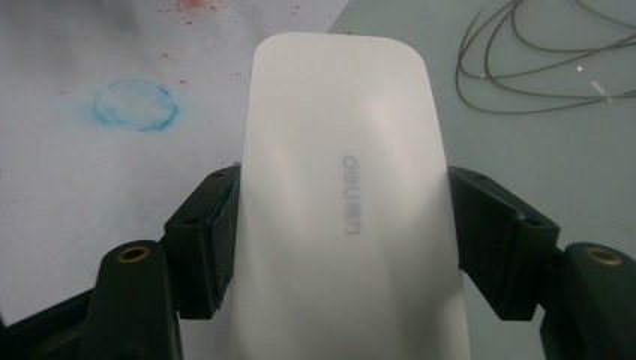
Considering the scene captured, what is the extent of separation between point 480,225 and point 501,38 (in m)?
0.11

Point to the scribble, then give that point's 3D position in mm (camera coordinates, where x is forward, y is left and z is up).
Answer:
(540, 66), at (133, -92, 47)

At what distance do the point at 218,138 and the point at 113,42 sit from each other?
0.359ft

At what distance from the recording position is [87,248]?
15.6 cm

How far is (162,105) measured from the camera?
0.21m

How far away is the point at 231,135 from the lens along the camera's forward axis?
0.710ft

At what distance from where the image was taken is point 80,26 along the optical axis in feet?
0.75

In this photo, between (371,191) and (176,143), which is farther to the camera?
(176,143)

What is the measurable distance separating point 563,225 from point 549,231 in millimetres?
80

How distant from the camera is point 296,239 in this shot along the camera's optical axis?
85 millimetres

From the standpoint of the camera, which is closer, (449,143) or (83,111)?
(449,143)

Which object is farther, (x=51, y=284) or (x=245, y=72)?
(x=245, y=72)

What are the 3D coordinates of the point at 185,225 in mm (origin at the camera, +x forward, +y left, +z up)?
(66, 27, -9)

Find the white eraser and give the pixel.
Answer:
[342,210]

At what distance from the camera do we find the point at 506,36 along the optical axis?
0.14m

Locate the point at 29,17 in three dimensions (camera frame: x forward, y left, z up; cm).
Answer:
(22.1, 19.6, 11.0)

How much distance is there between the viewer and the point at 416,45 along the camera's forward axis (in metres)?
0.17

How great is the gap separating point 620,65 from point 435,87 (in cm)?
7.0

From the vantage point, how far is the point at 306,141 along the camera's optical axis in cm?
9.2
